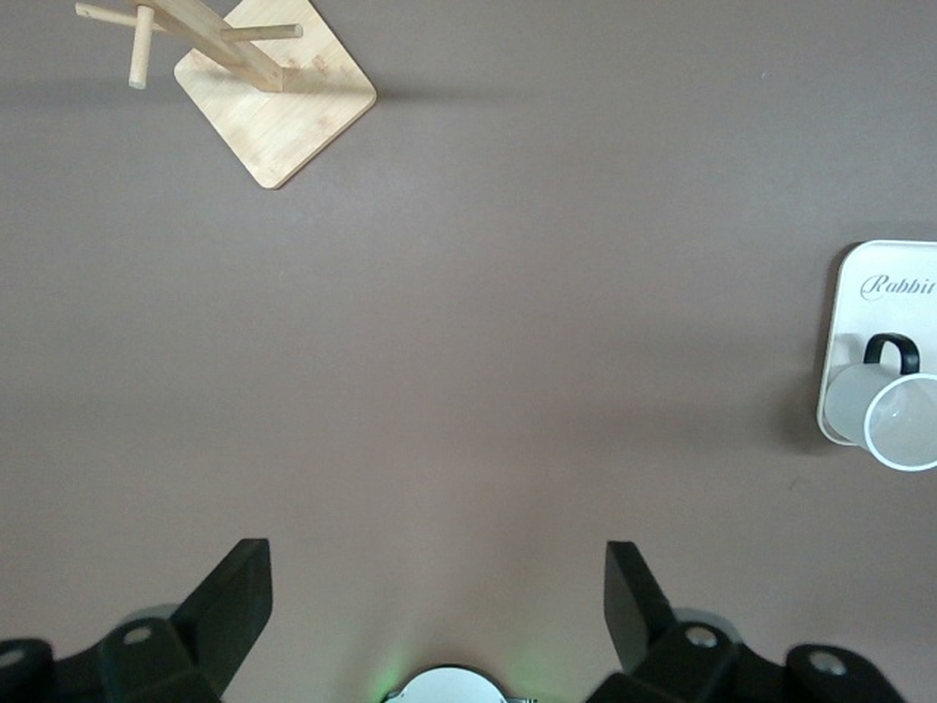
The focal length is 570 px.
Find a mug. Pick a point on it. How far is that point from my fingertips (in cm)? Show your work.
Where the fingertips would meet: pixel (437, 572), depth ~ 16.4 cm
Mug: pixel (902, 413), depth ~ 60.5 cm
Ahead = object depth - fingertip depth = 60.5 - 16.4 = 44.1 cm
Right of the fingertips ~ 47.2 cm
Down from the fingertips ~ -0.2 cm
Straight-line distance = sqrt(ahead**2 + right**2 + down**2) = sqrt(44.1**2 + 47.2**2 + (-0.2)**2) = 64.6 cm
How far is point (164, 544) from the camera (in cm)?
70.4
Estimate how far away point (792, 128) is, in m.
0.57
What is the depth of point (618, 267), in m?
0.61
